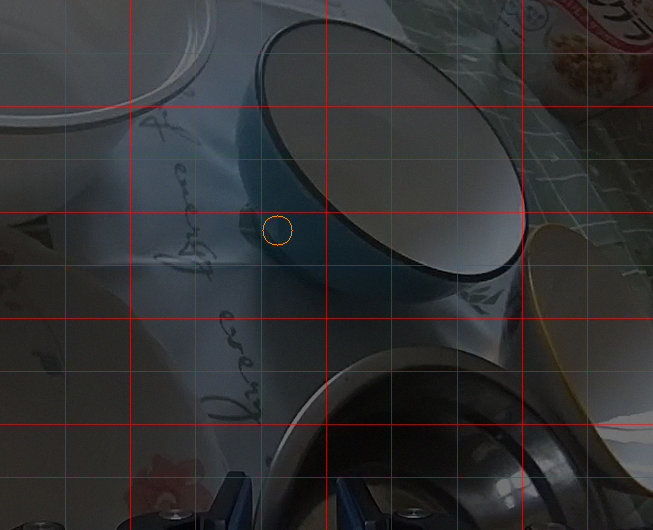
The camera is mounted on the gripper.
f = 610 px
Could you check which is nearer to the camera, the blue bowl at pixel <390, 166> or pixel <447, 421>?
pixel <447, 421>
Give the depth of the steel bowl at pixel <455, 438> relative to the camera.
23.5 cm
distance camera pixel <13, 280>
17.4 cm
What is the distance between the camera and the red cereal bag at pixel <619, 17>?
55.0 cm
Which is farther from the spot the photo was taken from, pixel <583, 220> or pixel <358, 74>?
pixel <583, 220>
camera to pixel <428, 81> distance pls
30.9 cm
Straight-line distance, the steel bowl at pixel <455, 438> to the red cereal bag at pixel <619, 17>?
52.1 cm
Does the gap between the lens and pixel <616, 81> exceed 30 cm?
yes
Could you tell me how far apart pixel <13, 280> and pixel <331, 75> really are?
18.0 cm
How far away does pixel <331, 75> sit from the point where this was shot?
28.9 cm
